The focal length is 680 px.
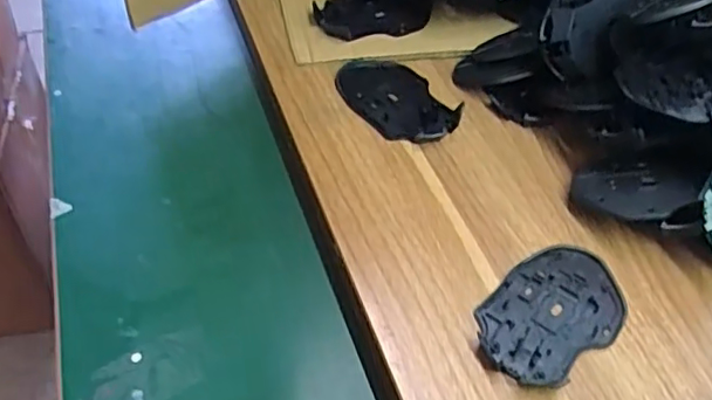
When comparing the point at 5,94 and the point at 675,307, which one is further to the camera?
the point at 5,94

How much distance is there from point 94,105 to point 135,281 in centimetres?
19.9

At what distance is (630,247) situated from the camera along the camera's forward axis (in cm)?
47.6

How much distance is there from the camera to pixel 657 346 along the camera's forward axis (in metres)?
0.420

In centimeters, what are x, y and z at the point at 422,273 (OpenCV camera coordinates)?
(4.4, 4.8, 45.0)

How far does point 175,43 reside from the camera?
0.664 metres

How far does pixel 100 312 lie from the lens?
449 mm

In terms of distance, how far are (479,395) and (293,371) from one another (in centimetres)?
11.4

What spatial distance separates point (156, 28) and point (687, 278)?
1.723ft

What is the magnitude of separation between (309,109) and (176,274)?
171 mm

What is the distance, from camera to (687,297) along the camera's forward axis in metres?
0.448

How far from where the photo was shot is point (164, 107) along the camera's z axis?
59.5cm

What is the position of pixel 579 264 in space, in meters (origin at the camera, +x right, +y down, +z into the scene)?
(0.152, 0.044, 0.457)

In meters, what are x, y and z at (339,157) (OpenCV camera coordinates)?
(-0.013, -0.033, 0.519)

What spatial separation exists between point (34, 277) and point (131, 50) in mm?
684

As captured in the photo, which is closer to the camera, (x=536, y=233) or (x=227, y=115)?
(x=536, y=233)

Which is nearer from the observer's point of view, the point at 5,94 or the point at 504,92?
the point at 504,92

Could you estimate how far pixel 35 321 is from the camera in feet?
4.187

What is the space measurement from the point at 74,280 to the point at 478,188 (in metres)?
0.289

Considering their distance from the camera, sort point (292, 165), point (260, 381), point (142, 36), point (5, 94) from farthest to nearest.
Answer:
point (5, 94), point (142, 36), point (292, 165), point (260, 381)

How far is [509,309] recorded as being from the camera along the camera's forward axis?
0.429m

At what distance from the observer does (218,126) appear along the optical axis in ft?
1.862

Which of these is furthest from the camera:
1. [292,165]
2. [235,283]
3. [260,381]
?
[292,165]
